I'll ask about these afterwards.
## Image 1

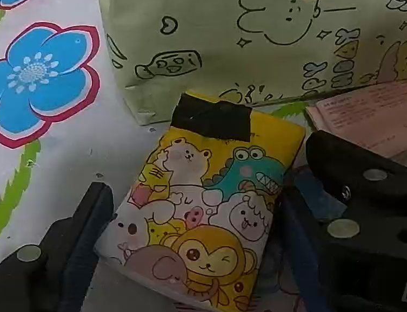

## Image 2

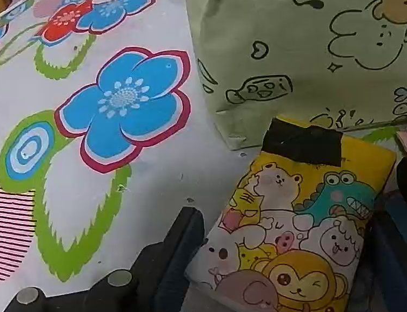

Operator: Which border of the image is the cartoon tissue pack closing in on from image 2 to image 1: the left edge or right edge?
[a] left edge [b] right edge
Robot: a
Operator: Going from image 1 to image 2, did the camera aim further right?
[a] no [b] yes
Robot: a
